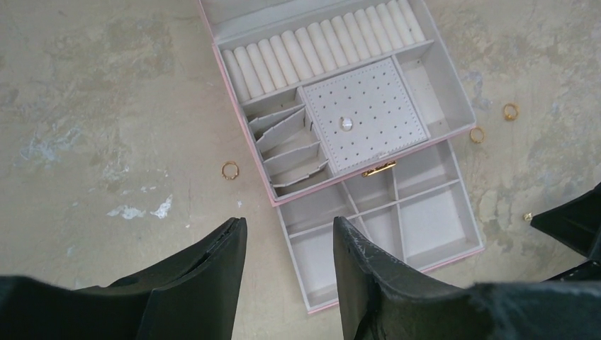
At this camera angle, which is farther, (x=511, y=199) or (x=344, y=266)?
(x=511, y=199)

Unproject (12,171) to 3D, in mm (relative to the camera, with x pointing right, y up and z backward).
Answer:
(-328, 2, -338)

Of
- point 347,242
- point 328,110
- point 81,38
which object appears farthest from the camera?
point 81,38

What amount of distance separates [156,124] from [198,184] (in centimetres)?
8.8

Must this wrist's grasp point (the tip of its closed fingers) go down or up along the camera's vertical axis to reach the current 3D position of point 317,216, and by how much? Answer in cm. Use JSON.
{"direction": "down", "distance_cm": 2.6}

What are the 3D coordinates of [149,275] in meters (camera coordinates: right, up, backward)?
(-0.039, -0.026, -0.076)

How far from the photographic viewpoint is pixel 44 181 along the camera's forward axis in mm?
340

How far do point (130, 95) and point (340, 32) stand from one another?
0.26 meters

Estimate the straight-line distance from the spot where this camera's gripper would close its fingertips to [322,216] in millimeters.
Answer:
215

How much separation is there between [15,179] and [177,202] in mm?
179

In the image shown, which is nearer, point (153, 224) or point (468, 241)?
point (153, 224)

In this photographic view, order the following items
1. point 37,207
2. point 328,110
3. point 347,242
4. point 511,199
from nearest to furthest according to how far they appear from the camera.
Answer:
1. point 347,242
2. point 328,110
3. point 37,207
4. point 511,199

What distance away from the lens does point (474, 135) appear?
40.2 cm

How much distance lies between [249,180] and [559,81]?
0.45m

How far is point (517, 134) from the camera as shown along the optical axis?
408 millimetres

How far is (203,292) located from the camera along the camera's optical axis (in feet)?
0.27

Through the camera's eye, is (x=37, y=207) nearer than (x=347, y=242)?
No

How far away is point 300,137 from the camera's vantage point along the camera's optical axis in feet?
1.09

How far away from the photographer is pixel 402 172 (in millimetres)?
375

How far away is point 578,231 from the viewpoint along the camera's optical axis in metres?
0.30

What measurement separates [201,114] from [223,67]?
0.10 metres

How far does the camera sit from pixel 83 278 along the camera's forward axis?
333 mm

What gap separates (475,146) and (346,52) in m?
0.22

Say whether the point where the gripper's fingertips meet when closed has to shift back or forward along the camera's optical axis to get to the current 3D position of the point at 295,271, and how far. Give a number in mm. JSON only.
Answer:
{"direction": "forward", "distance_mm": 179}

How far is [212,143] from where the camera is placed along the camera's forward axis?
0.36 meters

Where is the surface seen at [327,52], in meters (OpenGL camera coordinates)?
(0.024, 0.126, -0.320)

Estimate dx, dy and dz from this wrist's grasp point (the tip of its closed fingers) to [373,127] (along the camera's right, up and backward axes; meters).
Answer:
(0.078, 0.071, -0.162)
